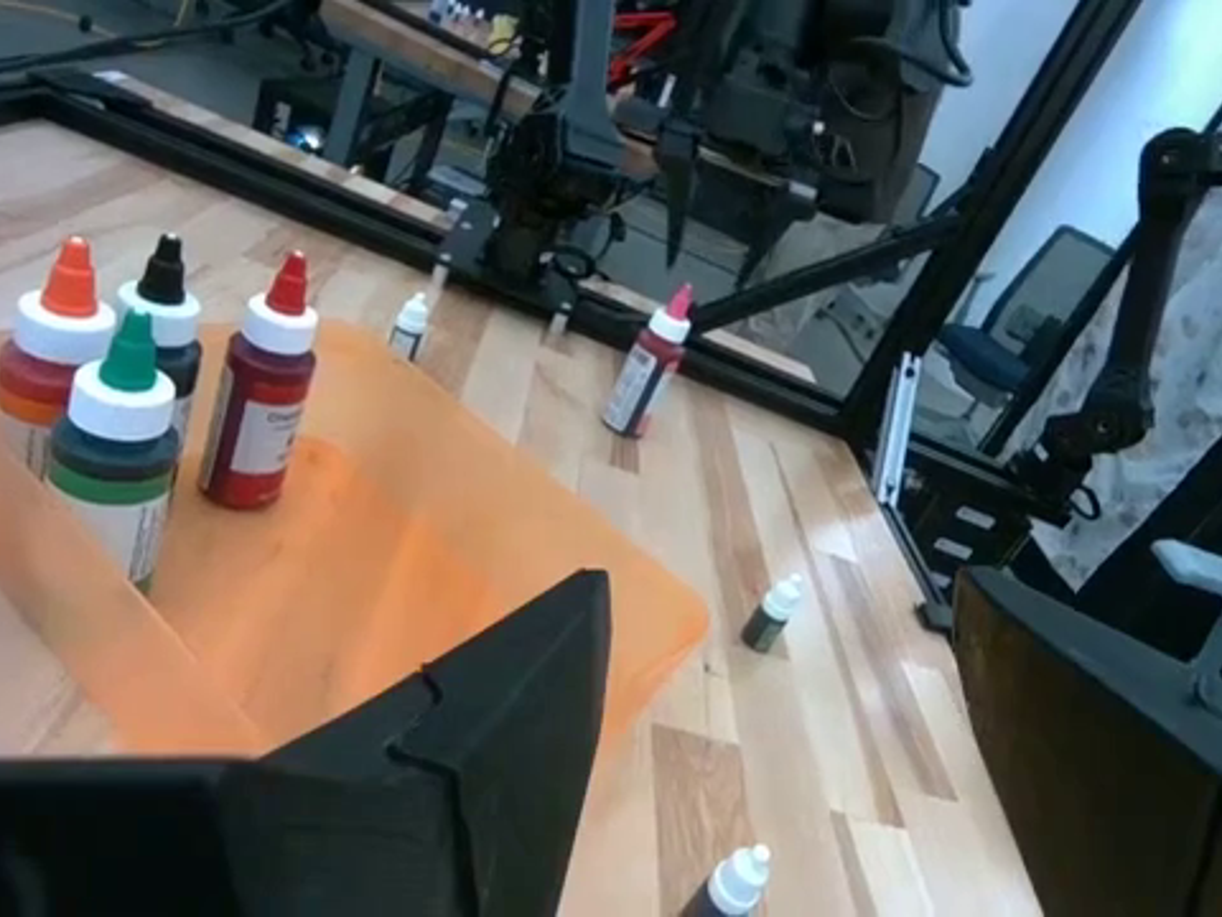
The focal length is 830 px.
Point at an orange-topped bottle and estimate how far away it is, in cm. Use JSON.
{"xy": [64, 319], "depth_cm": 27.9}
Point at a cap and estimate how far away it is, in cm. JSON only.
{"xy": [123, 403], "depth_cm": 26.1}
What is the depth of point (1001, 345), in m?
3.879
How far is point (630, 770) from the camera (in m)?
0.360
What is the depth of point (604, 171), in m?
0.653
